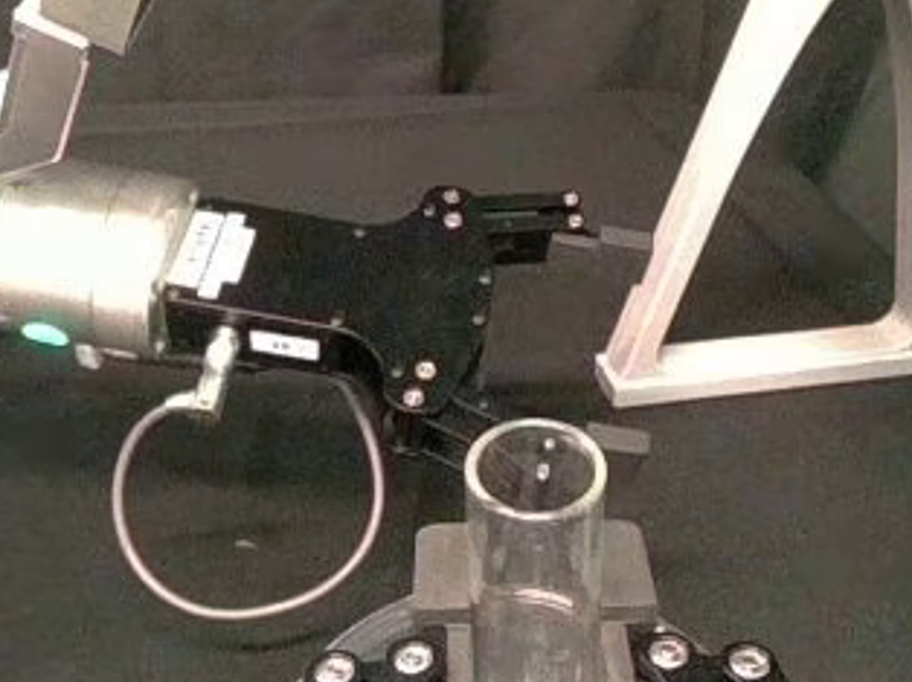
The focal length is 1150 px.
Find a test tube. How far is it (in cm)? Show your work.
Pixel: (532, 468)
Edges: (471, 605), (599, 605)
Apparent span = 599 - 471 = 128 px
Real span: about 1.5 cm
Depth = focal length * real span / apparent span = 1150 * 1.5 / 128 = 13.5 cm
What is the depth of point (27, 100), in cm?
29.3
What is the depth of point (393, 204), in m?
0.667
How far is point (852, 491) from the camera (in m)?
0.460
